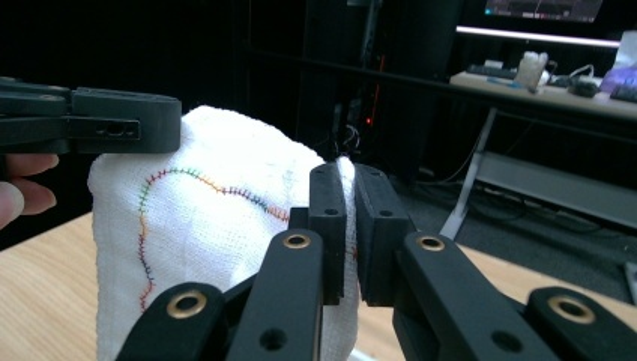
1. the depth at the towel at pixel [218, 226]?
Close to 0.111 metres.
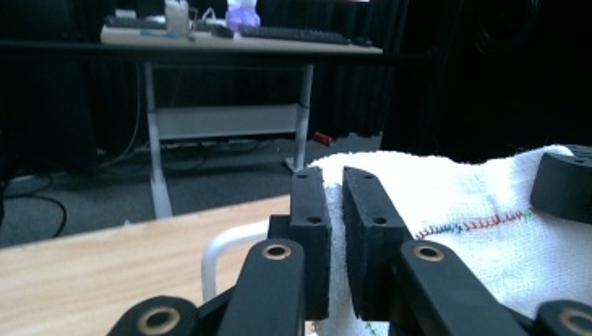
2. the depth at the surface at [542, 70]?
Close to 1.143 metres.
